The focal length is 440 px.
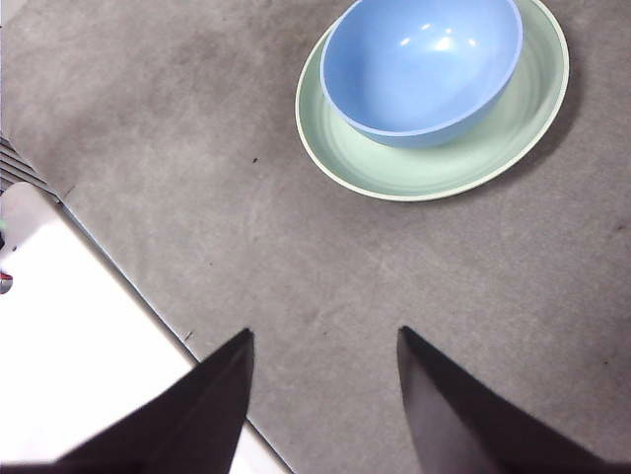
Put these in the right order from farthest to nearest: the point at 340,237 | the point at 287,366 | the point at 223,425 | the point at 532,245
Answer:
1. the point at 340,237
2. the point at 287,366
3. the point at 532,245
4. the point at 223,425

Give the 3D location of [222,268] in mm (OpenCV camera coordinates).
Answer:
(-83, 27, 367)

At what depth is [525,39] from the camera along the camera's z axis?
1.138 ft

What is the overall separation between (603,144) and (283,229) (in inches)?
9.26

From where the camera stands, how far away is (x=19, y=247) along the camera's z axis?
454 millimetres

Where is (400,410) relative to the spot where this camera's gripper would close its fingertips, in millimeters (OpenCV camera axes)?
(49, 82, 162)

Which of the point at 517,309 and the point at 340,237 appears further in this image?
the point at 340,237

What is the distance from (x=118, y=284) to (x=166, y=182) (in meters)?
0.103

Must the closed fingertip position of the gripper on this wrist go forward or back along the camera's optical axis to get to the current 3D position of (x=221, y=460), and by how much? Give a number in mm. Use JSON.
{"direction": "back", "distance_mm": 27}

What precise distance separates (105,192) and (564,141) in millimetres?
404

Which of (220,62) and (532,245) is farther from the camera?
(220,62)

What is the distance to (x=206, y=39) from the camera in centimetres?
46.9

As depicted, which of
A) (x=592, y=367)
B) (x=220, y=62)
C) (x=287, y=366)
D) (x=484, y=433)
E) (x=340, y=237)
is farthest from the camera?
(x=220, y=62)

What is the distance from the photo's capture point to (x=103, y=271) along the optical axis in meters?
0.407

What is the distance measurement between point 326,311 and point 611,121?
0.771ft

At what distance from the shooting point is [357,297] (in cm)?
32.0

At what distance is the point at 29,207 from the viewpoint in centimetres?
47.0

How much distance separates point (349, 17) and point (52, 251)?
0.351 m

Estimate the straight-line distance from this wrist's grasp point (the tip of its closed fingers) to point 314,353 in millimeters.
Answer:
202

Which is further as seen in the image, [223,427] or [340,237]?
[340,237]

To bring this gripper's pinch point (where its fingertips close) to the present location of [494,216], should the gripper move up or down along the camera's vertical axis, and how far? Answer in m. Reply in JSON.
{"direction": "up", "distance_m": 0.043}

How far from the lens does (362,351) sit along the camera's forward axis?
0.306m

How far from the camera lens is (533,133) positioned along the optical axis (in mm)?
306

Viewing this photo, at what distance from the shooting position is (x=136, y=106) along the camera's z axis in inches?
18.50

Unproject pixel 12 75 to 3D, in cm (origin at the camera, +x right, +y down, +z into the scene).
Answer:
(-39.9, -20.6, 57.0)

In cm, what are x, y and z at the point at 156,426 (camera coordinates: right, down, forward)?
(-2.8, 3.2, 7.6)

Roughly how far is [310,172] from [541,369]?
0.726ft
